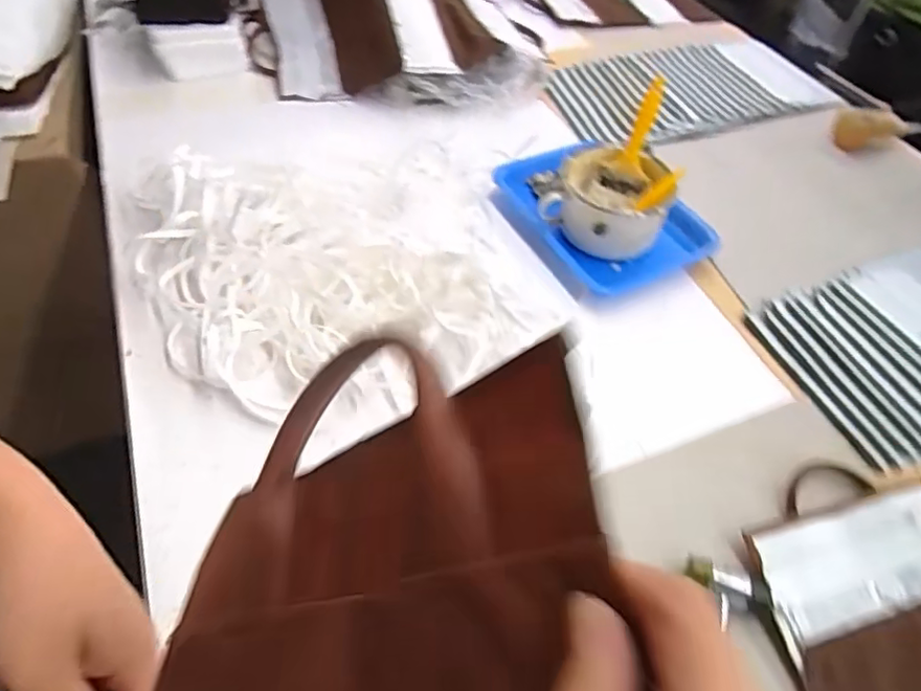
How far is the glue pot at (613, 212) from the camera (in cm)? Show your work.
Endpoints: (561, 197), (675, 197)
Real size ≈ 15.3 cm
Apparent size = 675 - 561 = 114 px
Focal length ≈ 610 px
Depth = focal length × real size / apparent size = 610 × 15.3 / 114 = 81.9 cm
